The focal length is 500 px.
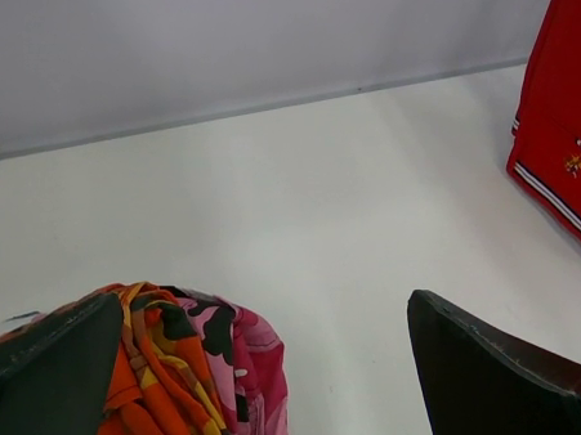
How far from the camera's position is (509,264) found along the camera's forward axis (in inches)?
23.87

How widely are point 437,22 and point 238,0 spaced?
31.0 cm

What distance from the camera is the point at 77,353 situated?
11.3cm

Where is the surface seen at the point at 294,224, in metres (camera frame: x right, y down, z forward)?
(0.004, 0.009, 0.633)

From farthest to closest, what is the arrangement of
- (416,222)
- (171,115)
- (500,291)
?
(171,115), (416,222), (500,291)

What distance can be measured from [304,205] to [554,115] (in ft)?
1.012

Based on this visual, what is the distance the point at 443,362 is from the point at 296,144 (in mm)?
617

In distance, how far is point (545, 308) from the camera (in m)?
0.572

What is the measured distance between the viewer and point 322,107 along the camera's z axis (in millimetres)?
772

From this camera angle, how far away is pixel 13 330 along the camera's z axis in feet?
1.145

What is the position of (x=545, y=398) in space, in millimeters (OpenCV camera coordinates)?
(39, 28, 77)

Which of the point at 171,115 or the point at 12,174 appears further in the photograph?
the point at 171,115

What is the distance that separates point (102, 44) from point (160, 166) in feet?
0.559

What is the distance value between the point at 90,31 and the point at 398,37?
17.26 inches

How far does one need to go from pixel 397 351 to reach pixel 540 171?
0.982ft

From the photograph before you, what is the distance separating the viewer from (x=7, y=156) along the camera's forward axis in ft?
2.273

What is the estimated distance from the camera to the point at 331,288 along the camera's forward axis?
57.7cm

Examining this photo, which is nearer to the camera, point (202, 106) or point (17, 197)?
point (17, 197)

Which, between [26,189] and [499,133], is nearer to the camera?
[26,189]

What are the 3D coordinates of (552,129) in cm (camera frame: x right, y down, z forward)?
(30.5, -10.3, 61.0)

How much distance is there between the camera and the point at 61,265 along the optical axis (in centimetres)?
58.3

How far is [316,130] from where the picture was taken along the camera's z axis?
74.1 centimetres

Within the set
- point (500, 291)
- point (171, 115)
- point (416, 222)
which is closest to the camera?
point (500, 291)
